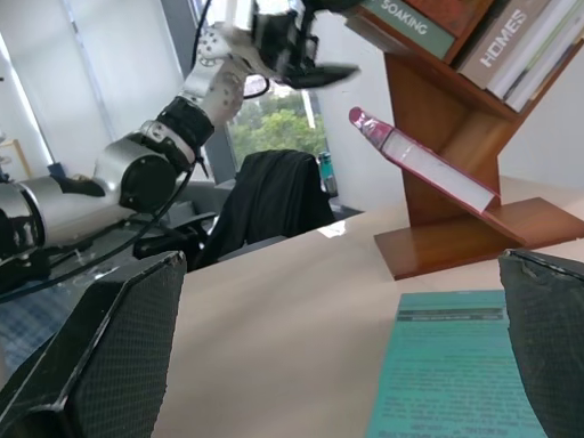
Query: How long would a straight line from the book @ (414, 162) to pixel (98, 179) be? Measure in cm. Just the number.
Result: 33.7
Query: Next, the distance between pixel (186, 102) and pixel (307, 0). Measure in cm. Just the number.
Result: 18.3
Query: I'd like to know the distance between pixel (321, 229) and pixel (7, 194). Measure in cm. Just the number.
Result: 55.1
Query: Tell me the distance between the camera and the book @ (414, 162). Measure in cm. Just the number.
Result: 50.1
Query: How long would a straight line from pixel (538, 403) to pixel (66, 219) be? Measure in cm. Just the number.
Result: 42.7
